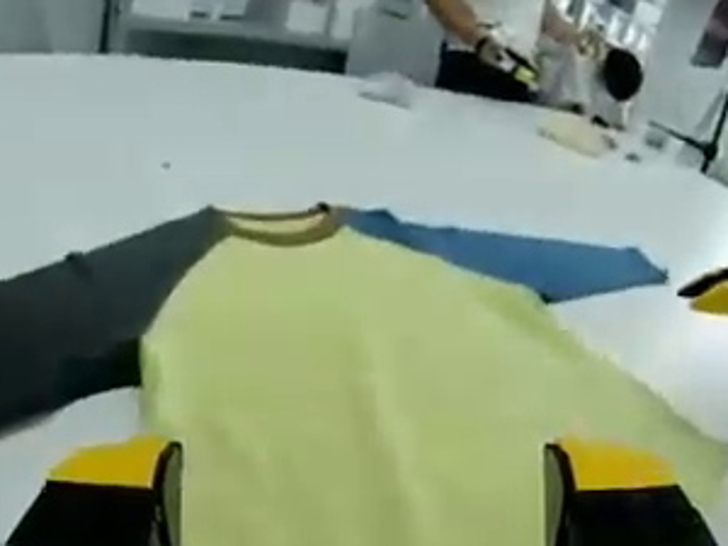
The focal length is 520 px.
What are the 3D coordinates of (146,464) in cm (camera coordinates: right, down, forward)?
(-4.3, 4.0, 9.3)

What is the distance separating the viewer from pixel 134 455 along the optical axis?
0.314 feet

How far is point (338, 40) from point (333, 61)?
1.522ft

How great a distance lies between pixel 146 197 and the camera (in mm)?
445

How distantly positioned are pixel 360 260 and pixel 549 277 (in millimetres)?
210

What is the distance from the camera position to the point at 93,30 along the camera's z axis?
6.968 ft

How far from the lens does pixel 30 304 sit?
0.283 metres

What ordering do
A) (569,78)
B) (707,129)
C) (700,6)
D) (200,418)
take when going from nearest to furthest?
(200,418)
(707,129)
(569,78)
(700,6)

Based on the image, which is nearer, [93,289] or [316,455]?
[316,455]

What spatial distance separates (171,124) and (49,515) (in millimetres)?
640

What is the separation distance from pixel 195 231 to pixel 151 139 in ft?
0.762

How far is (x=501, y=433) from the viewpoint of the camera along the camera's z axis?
1.004ft

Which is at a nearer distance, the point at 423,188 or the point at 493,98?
the point at 423,188

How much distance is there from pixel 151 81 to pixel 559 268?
2.367ft

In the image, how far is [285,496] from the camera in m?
0.231

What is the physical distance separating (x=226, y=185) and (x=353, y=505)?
1.213ft

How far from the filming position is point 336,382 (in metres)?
0.310

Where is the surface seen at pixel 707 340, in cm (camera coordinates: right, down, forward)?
(37.7, 8.5, 47.6)

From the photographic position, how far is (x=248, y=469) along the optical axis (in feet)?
0.780

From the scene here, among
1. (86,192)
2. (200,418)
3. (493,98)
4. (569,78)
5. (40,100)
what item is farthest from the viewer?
(569,78)

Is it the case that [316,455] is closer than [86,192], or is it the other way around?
[316,455]

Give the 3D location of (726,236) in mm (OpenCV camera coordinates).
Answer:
(775, -57, 904)

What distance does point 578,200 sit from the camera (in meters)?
0.802
